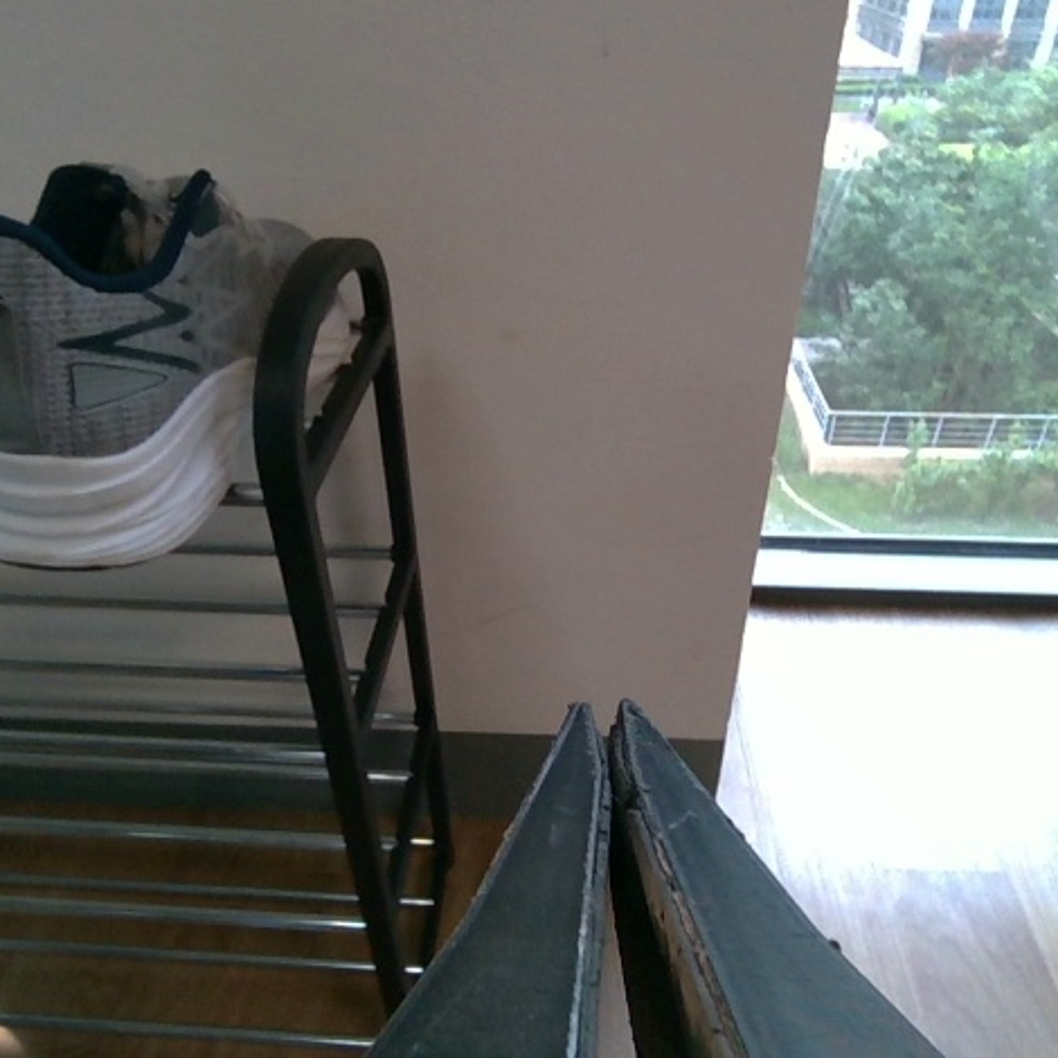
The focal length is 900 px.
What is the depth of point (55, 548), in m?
0.270
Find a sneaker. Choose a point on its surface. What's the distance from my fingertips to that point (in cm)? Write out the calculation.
Where the fingertips would meet: pixel (604, 730), depth ≈ 10.0 cm
Sneaker: pixel (111, 316), depth ≈ 26.6 cm
Forward = object depth - fingertip depth = 26.6 - 10.0 = 16.6 cm
Right of the fingertips ≈ -13.4 cm
Down from the fingertips ≈ -8.6 cm
Distance = sqrt(forward^2 + right^2 + down^2) = sqrt(16.6^2 + (-13.4)^2 + (-8.6)^2) = 23.0 cm
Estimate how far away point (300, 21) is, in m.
0.406
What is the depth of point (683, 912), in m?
0.068
